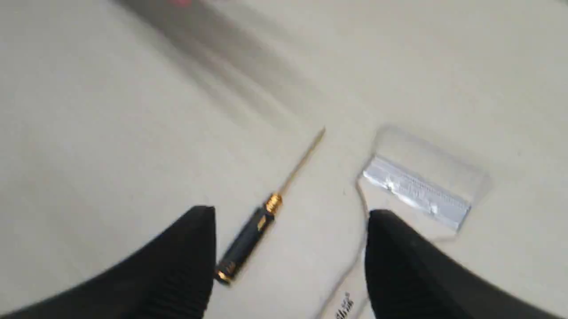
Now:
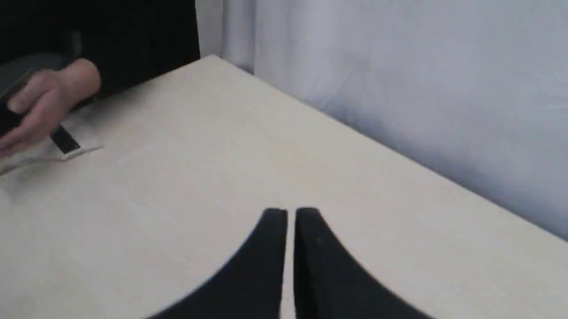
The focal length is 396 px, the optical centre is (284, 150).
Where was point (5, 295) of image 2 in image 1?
out of view
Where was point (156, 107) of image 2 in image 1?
out of view
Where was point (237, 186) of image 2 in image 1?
[260, 46]
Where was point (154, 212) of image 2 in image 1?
[150, 89]
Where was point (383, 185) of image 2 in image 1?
[472, 32]
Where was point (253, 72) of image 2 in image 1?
out of view
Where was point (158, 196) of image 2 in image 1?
[154, 66]
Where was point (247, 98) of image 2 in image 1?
out of view
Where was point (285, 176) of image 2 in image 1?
[327, 27]
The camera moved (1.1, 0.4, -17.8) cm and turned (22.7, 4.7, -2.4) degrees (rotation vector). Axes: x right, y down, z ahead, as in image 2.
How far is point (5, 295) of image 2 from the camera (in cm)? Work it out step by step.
Same point in image 1: out of view, so can't triangulate
Depth: about 48.4 cm
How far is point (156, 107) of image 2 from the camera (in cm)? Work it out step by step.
Same point in image 1: out of view, so can't triangulate
Depth: about 81.2 cm
